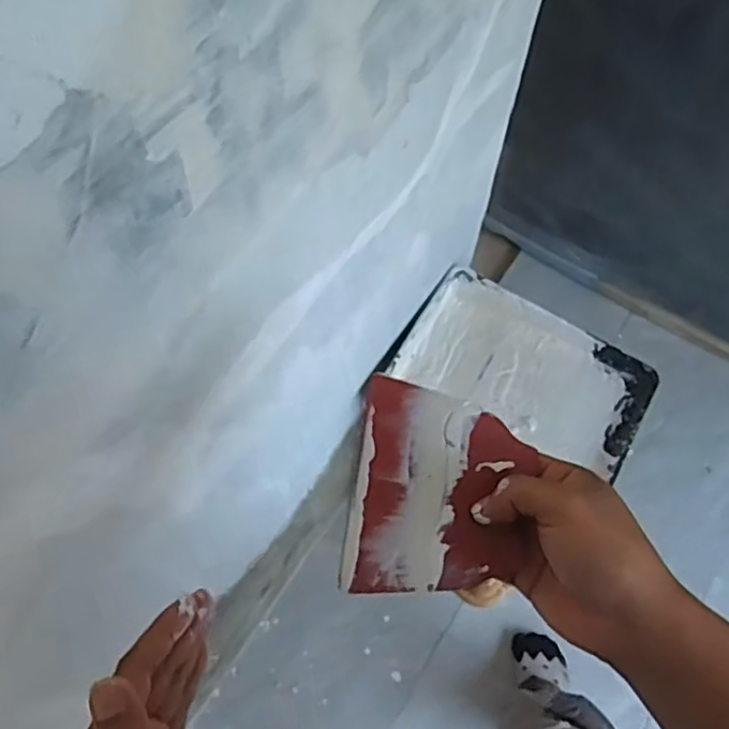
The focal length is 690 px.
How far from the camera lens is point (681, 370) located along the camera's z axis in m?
1.50

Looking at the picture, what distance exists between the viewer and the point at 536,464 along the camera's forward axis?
404mm

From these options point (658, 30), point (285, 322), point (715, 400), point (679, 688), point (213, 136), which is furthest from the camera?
point (715, 400)

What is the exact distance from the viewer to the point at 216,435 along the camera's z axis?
60.7 cm

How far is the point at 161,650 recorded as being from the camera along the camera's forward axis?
36.7cm

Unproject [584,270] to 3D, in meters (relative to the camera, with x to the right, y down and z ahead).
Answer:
(0.487, -0.207, 1.517)

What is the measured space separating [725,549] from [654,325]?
49.0cm

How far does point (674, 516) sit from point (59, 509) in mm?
1278

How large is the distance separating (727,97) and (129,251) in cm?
89.4

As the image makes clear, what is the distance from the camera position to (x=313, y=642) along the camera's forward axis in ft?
4.29

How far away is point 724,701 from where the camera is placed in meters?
0.32

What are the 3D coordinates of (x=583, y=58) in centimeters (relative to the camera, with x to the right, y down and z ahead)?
(32.7, -45.6, 102.7)

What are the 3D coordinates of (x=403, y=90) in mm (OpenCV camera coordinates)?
(31, -216, 548)

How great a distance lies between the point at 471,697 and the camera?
1243 mm

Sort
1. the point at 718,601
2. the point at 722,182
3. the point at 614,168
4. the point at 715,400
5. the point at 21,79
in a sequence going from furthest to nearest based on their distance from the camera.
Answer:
the point at 715,400, the point at 718,601, the point at 614,168, the point at 722,182, the point at 21,79

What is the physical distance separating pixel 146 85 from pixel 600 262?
1.31 m

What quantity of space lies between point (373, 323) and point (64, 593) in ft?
1.55

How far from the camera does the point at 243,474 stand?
2.444ft

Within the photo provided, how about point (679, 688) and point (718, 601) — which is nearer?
point (679, 688)

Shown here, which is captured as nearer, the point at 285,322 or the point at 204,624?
the point at 204,624

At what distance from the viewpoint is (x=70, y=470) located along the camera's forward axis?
17.32 inches

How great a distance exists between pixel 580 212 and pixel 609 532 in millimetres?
1126

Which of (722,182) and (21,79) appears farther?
(722,182)
